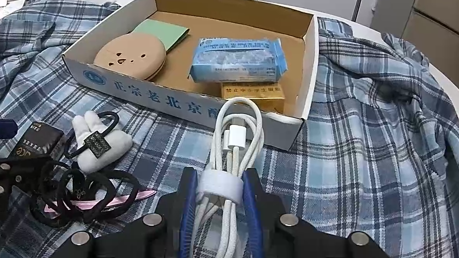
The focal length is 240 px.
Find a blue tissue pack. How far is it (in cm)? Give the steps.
Pixel: (237, 60)
Opposite edges: (192, 60), (285, 60)
Span in pixels = 285 - 192 = 93 px
Physical span ≈ 7.8 cm
Depth = focal length × physical span / span in pixels = 240 × 7.8 / 93 = 20.1 cm
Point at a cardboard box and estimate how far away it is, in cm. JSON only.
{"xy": [179, 104], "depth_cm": 18.7}
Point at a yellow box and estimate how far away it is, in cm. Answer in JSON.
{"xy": [252, 91], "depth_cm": 19.7}
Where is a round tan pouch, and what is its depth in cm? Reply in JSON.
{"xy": [130, 56], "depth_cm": 23.5}
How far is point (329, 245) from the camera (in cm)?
6.4
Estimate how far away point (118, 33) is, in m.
0.283
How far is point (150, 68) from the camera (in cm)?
22.5
